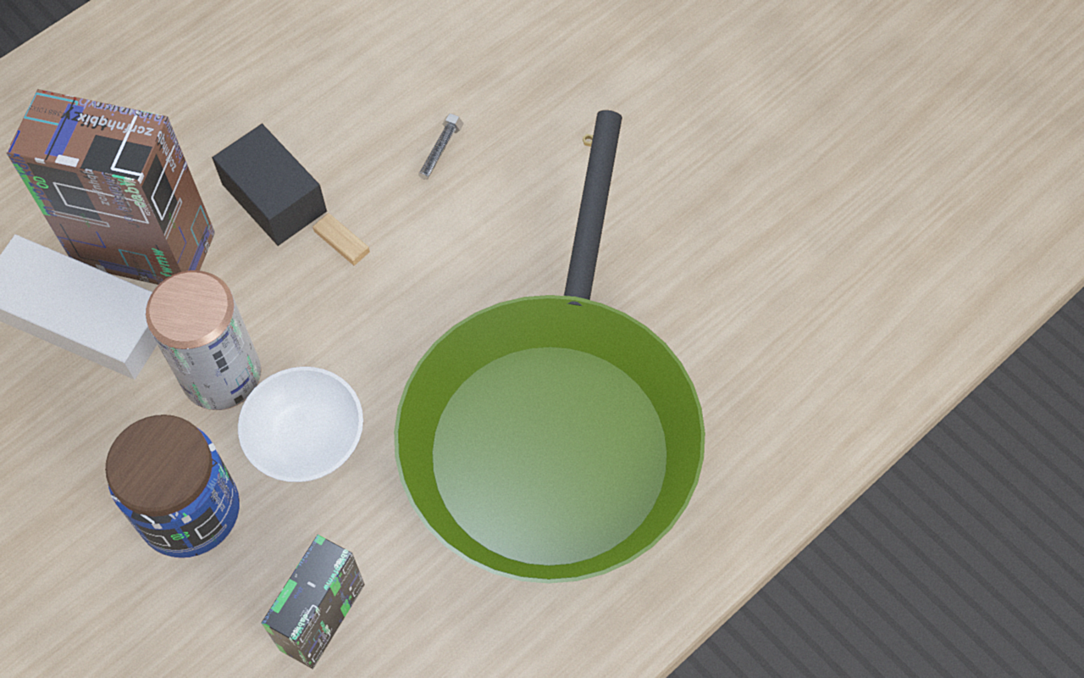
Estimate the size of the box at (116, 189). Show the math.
Physical size ~ 16.0 cm
Edge pixels: (15, 167), (206, 210)
Size in pixels = sqrt((206 - 15)**2 + (210 - 167)**2) = 196 px
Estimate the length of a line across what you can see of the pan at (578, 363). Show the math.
Physical size ~ 20.6 cm
Edge pixels: (496, 304), (703, 453)
Size in pixels = sqrt((703 - 496)**2 + (453 - 304)**2) = 255 px
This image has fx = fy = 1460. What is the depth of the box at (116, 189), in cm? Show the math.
Distance = focal length * physical size / size in pixels = 1460 * 16.0 / 196 = 119.2 cm
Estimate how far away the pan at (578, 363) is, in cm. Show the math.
Distance = focal length * physical size / size in pixels = 1460 * 20.6 / 255 = 117.9 cm
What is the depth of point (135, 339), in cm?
117.4
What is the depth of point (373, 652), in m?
1.09
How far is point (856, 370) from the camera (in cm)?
119.5
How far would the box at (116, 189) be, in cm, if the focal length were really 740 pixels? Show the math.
Distance = focal length * physical size / size in pixels = 740 * 16.0 / 196 = 60.4 cm
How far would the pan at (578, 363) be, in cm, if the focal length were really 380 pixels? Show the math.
Distance = focal length * physical size / size in pixels = 380 * 20.6 / 255 = 30.7 cm
